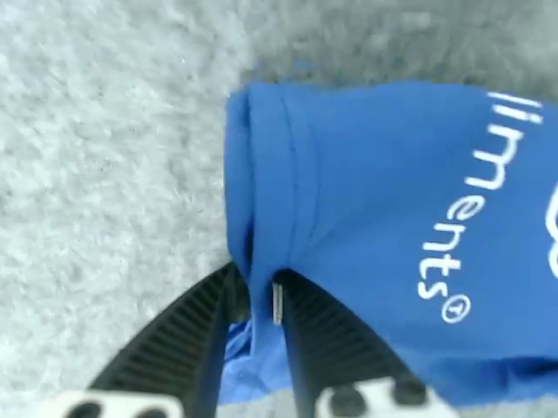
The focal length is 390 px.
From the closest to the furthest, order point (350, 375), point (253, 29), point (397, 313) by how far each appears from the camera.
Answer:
point (350, 375), point (253, 29), point (397, 313)

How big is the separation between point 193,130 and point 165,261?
5.9cm

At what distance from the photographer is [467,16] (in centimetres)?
13.3

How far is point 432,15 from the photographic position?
133mm

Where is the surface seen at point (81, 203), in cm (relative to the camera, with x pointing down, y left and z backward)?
(-0.3, 7.8, -15.7)

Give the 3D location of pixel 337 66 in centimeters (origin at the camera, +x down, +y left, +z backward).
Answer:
(-5.0, -2.1, -13.9)

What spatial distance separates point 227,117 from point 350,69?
0.047 metres

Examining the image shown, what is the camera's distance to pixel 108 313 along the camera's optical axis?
0.180 m

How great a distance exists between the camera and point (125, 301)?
0.177 metres

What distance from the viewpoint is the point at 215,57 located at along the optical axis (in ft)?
0.447

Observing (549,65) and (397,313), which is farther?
(397,313)

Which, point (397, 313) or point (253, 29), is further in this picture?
point (397, 313)

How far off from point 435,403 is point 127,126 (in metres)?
0.129

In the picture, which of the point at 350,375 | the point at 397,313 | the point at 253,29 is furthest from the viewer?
the point at 397,313

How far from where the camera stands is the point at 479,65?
14.0cm

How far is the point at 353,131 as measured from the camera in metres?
0.164

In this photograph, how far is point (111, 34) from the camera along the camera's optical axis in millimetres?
132

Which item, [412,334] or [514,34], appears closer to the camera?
[514,34]

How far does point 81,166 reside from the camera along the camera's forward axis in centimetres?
15.1

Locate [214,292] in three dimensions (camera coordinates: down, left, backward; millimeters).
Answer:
(24, 18, -114)

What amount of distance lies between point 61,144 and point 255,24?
83 mm

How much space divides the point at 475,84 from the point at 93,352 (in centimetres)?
20.1
